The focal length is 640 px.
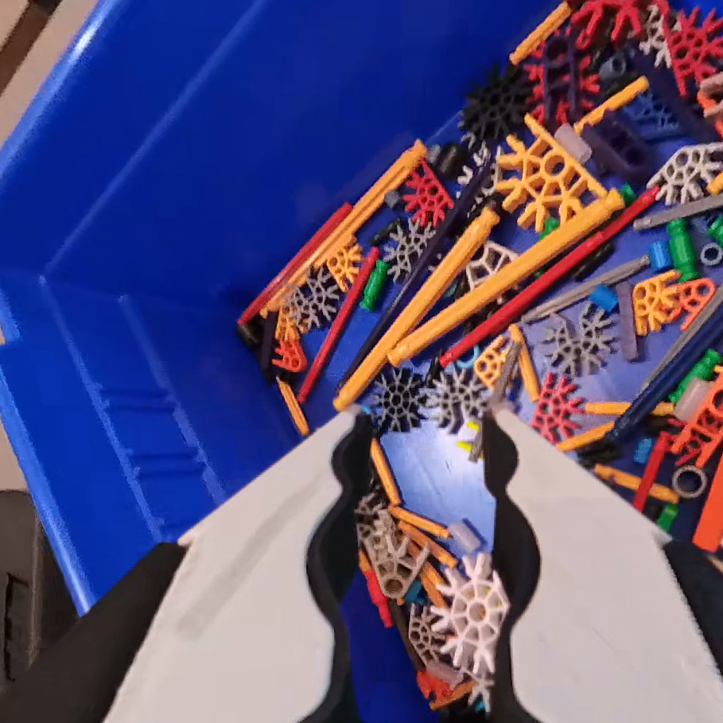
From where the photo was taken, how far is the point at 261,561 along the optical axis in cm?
8.9

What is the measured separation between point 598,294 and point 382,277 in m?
0.077

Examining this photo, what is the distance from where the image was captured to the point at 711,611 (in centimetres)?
7.3

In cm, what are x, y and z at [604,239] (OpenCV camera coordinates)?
(7.4, -3.5, 19.4)

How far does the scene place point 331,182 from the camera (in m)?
0.235

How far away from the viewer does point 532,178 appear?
208 millimetres

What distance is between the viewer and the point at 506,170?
21.7 centimetres

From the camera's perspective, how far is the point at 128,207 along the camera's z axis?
21.0cm

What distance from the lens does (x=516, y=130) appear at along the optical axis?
0.218 m

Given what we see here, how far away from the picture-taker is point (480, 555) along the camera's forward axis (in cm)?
19.8

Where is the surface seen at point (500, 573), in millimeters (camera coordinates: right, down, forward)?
(25, 37, 104)

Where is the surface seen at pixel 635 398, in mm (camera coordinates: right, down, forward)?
(83, 12, 186)

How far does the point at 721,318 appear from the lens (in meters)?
0.171
